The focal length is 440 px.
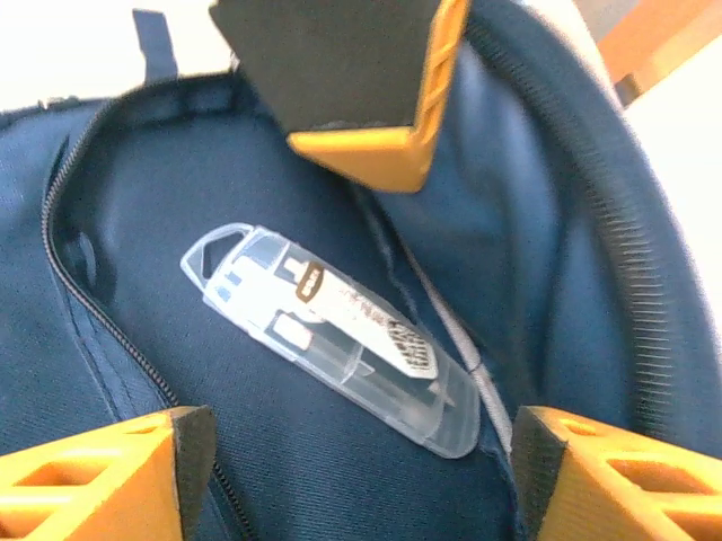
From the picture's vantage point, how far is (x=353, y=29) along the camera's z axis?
0.260 feet

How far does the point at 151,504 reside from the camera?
0.071 m

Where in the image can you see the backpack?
(135,372)

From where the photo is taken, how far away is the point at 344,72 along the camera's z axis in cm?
8.5

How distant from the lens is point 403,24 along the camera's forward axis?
0.248 ft

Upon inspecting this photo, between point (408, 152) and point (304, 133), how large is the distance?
24 millimetres

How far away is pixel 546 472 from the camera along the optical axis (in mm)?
79

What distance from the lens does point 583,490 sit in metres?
0.066

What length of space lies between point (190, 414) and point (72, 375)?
0.375 ft

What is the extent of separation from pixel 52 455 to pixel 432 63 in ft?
0.304

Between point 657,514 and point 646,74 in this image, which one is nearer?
point 657,514

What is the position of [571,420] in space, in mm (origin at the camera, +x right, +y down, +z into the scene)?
(39, 29, 83)

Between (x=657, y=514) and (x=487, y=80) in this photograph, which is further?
(x=487, y=80)

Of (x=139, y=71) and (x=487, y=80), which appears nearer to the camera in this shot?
(x=487, y=80)

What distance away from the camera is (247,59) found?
0.091 metres

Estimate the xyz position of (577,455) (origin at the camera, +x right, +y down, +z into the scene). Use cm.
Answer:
(3.4, 3.0, 7.0)

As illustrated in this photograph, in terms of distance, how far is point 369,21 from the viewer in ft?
0.254

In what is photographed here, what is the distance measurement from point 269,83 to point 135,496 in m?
0.080
